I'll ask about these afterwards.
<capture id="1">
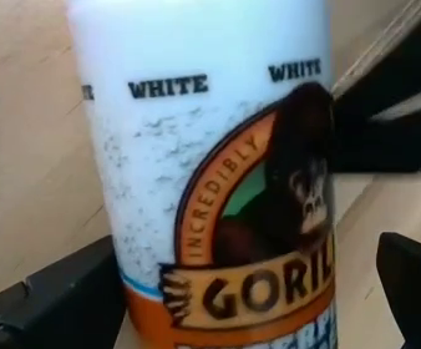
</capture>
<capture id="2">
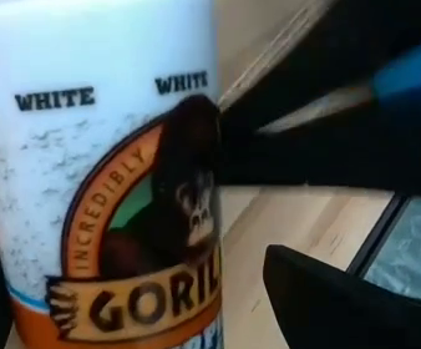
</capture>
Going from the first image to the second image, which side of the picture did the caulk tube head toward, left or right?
left
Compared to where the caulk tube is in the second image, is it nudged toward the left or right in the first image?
right
